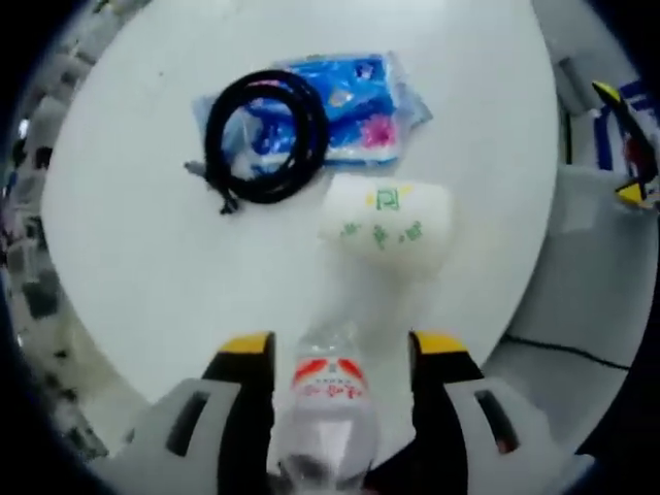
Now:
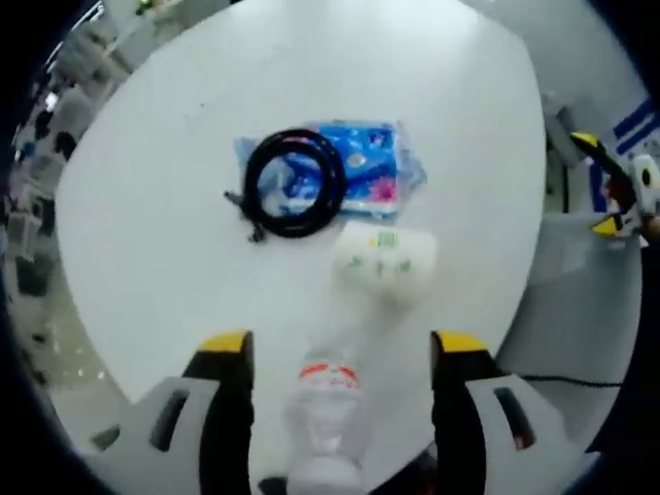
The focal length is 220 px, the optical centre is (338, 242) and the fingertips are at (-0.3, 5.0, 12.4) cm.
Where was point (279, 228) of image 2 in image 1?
[254, 193]
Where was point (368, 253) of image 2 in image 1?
[366, 216]
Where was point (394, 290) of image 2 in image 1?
[402, 261]
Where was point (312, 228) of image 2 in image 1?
[293, 187]
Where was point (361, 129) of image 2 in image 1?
[344, 62]
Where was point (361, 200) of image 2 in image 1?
[350, 147]
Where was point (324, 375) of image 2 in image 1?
[321, 377]
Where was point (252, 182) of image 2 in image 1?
[215, 144]
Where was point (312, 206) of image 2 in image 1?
[289, 161]
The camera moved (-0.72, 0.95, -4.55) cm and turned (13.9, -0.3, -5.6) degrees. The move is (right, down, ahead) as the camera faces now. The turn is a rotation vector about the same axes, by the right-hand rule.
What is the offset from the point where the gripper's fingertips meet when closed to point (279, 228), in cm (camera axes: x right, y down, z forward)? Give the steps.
Match in image 1: (254, 193)
Lens distortion: too large to triangulate
Depth by eye ≈ 21.9 cm
Right of the camera = (x − centre x) × depth / focal length = (279 − 338) × 21.9 / 220 = -5.9 cm
Down from the camera = (y − centre y) × depth / focal length = (228 − 242) × 21.9 / 220 = -1.4 cm
Offset = (right, down, depth) − fingertips = (-5.9, -1.4, 21.9) − (-0.3, 5.0, 12.4) = (-5.6, -6.4, 9.5) cm
Is that point where the fingertips would close? no
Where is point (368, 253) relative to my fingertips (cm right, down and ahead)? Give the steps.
Match in image 1: (366, 216)
Lens distortion: small
Without the rotation = (366, 216) rotated by (-13.9, 0.3, 5.6) degrees = (367, 272)
Parallax in y = 272 − 253 = 19 px
Pixels from centre = 272 − 242 = 30 px
Depth = (focal length × move down − pixels from centre × move ahead) / parallax = (220 × 0.95 − 30 × (-4.55)) / 19 = (209 − (-136.5)) / 19 = 345.5 / 19 = 18.2 cm
Right of the camera = (x − centre x) × depth / focal length = (368 − 338) × 18.2 / 220 = 2.5 cm
Down from the camera = (y − centre y) × depth / focal length = (253 − 242) × 18.2 / 220 = 0.9 cm
Offset = (right, down, depth) − fingertips = (2.5, 0.9, 18.2) − (-0.3, 5.0, 12.4) = (2.8, -4.1, 5.8) cm
Is that point where the fingertips would close? no
